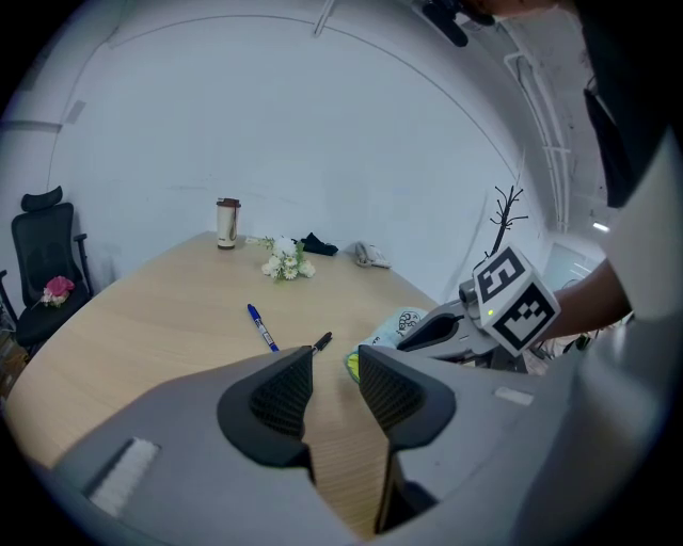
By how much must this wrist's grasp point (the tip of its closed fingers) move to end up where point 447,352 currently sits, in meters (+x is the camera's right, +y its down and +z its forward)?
(0.115, 0.038, 0.039)

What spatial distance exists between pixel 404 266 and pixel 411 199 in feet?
1.56

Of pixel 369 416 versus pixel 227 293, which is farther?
pixel 227 293

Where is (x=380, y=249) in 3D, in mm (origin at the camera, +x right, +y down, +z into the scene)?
(278, -145, 1036)

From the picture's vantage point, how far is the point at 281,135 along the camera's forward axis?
2.062 ft

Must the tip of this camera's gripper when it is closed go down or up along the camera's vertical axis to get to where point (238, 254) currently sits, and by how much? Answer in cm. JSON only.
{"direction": "up", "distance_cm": 11.4}

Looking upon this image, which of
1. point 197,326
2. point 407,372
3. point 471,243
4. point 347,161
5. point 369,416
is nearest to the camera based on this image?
point 407,372

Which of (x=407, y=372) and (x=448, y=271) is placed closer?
(x=407, y=372)

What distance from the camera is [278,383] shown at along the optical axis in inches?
2.81

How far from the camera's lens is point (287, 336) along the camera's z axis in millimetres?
263

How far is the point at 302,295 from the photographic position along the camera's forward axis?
0.40m

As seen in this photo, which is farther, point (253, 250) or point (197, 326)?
point (253, 250)

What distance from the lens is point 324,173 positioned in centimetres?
76.2

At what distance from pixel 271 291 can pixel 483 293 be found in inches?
15.84

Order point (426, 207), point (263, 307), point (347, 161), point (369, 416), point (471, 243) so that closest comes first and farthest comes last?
point (369, 416)
point (263, 307)
point (347, 161)
point (426, 207)
point (471, 243)

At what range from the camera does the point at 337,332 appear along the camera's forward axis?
30.6cm

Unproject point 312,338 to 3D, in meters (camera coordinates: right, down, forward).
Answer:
(-0.047, 0.121, 0.273)

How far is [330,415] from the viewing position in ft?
0.51

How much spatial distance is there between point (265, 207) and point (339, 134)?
21.55 inches

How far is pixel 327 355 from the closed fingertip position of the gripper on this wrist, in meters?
0.16

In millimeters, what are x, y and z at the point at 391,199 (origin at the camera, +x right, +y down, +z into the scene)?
(326, -439, 920)

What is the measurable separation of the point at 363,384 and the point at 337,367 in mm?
145

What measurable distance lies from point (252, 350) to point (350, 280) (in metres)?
0.41

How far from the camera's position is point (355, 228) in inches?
36.68

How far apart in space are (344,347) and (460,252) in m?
1.58

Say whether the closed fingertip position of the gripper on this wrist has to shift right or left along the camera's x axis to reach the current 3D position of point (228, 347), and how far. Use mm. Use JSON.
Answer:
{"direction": "left", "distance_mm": 173}

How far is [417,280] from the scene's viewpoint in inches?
49.79
